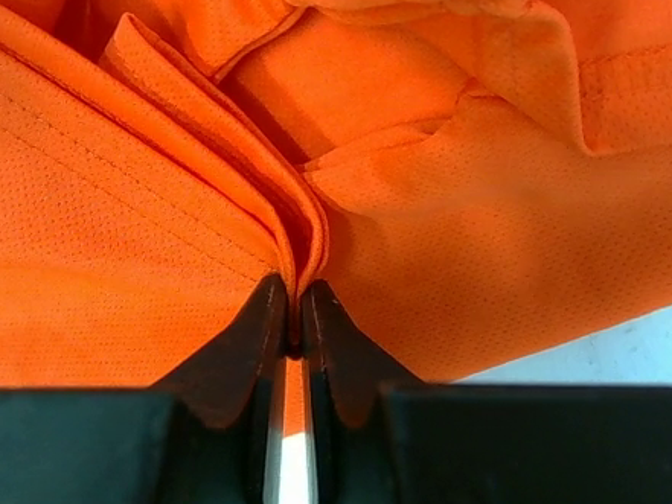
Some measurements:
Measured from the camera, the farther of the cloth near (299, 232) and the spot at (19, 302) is the spot at (19, 302).
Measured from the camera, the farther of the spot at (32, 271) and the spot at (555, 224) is the spot at (32, 271).
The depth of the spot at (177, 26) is 13.1 cm.
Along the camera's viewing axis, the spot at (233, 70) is 13.4 cm out.
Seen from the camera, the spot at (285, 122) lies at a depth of 13.8 cm.
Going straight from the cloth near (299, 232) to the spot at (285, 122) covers 2.6 cm.
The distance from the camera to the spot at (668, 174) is 12.1 cm.
